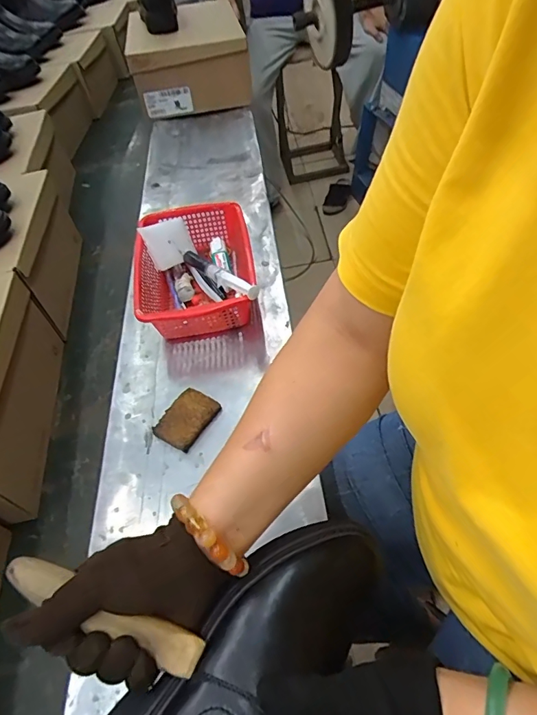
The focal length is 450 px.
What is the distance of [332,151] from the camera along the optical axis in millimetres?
2275

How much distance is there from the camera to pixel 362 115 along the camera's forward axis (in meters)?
1.787

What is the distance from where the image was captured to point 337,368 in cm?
30.8

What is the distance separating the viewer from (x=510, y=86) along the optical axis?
0.563 feet

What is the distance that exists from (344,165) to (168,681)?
2268 mm

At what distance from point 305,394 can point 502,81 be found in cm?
20.2

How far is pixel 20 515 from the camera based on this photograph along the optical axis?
467 mm

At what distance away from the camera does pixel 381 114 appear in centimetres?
163.8

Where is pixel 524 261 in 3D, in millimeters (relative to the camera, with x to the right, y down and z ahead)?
(101, -38, 177)

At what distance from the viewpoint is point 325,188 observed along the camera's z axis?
214.9 centimetres

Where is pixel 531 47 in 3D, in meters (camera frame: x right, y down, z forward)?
(0.097, -0.115, 0.166)

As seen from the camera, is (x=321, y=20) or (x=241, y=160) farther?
(x=321, y=20)

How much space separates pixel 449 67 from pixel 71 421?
1.705 ft

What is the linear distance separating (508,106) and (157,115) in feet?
3.310

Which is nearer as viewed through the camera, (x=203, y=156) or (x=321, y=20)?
(x=203, y=156)

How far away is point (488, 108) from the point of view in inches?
6.94

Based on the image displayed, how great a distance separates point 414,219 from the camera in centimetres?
23.6

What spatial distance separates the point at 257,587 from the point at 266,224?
0.552 metres

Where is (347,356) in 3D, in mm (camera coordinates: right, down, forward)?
(54, -1, 307)

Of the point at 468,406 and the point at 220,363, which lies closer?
the point at 468,406

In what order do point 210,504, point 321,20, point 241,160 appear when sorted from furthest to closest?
point 321,20 > point 241,160 > point 210,504

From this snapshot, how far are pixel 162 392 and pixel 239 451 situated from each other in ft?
0.822

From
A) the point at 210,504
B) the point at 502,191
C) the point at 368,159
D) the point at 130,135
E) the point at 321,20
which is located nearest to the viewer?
the point at 502,191
